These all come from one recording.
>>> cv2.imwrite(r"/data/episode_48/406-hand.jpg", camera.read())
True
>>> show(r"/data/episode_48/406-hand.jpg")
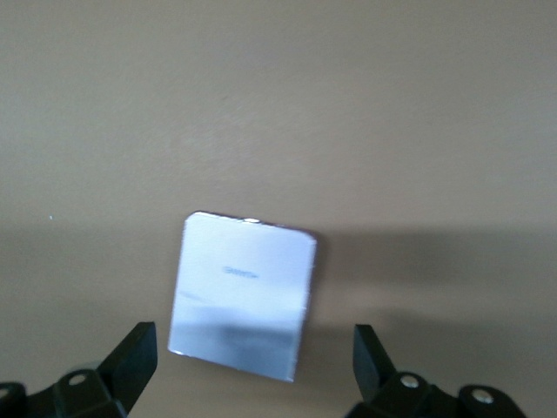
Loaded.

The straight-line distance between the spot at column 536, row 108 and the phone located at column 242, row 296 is 0.192m.
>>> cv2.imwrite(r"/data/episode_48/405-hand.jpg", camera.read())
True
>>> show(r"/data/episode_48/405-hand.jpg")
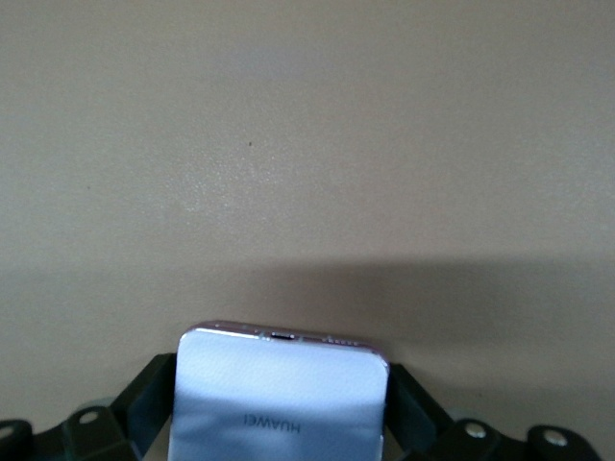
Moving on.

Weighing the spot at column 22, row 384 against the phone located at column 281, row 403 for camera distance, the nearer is the phone located at column 281, row 403.
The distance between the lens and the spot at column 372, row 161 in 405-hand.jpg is 0.146m.
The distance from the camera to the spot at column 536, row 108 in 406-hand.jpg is 0.181m.
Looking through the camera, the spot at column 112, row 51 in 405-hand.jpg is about 0.156m away.
